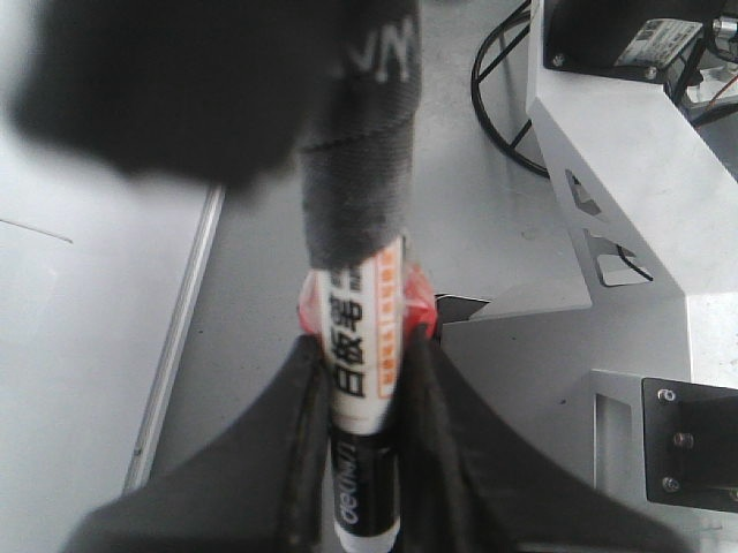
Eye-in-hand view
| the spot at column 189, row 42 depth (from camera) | 0.075 m. |
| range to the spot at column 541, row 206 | 1.263 m. |
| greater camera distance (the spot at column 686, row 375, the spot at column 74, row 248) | The spot at column 686, row 375. |
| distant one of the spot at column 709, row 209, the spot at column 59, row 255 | The spot at column 709, row 209. |
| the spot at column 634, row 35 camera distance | 0.397 m. |
